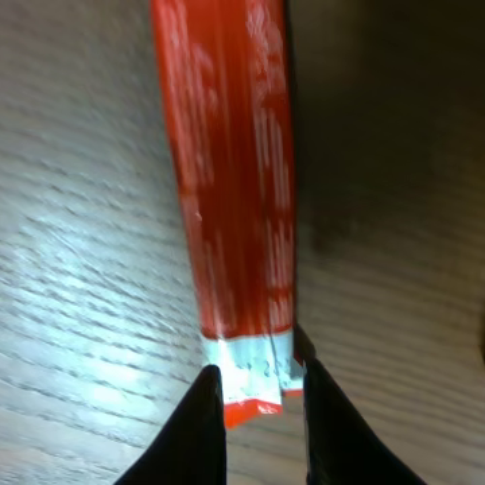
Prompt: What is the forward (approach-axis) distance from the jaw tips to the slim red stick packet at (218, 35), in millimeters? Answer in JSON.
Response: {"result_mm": 34}

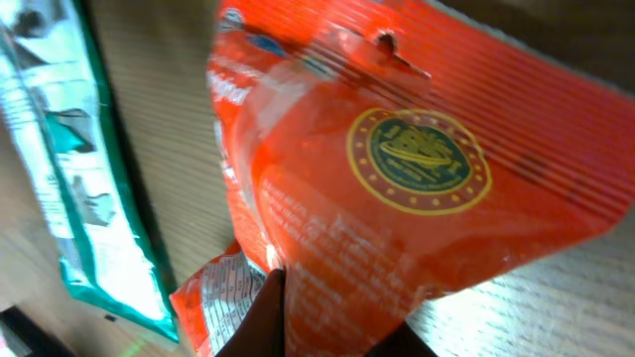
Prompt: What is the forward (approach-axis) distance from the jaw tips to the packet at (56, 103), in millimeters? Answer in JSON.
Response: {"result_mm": 96}

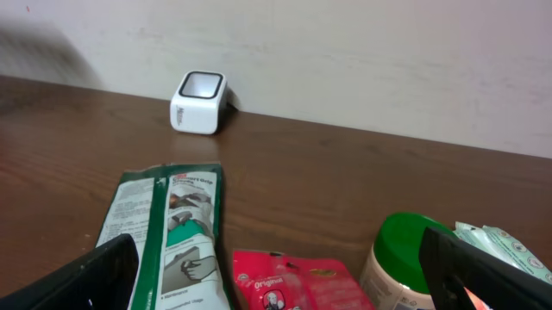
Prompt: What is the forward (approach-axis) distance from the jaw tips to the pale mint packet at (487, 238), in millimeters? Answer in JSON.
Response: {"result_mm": 151}

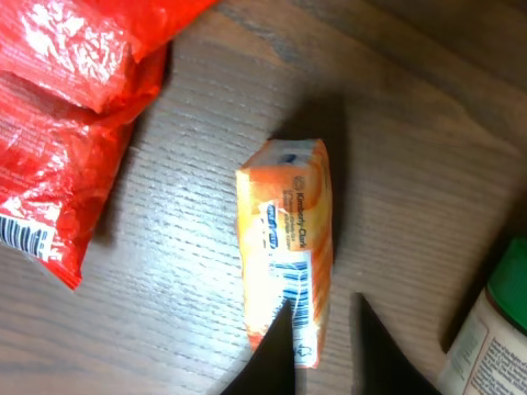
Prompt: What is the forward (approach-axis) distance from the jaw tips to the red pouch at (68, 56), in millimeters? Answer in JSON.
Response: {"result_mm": 52}

